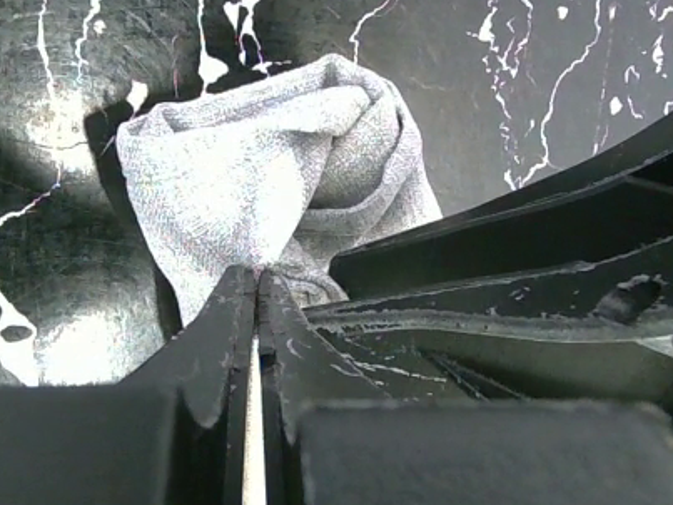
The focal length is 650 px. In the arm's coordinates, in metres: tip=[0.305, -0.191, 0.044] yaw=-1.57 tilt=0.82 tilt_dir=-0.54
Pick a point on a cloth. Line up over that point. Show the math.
Cloth: at (291, 169)
Where the gripper would land: (201, 251)
Error right in the image ≈ 0.006 m
Error up in the image ≈ 0.027 m
Image right, in the arm's axes = (cos(yaw), sin(yaw)) = (cos(-1.57), sin(-1.57)) = (0.001, -1.000)
Image up, in the arm's axes = (-sin(yaw), cos(yaw)) = (1.000, 0.001)
Move = error right × image right + error up × image up = 0.006 × (0.001, -1.000) + 0.027 × (1.000, 0.001) = (0.027, -0.006) m
Target = tip + move = (0.305, -0.191) + (0.027, -0.006) = (0.332, -0.197) m
Length of the move = √(0.027² + (-0.006)²) = 0.028 m
Lined up already (within 0.02 m)? 0.028 ≥ 0.02, so no
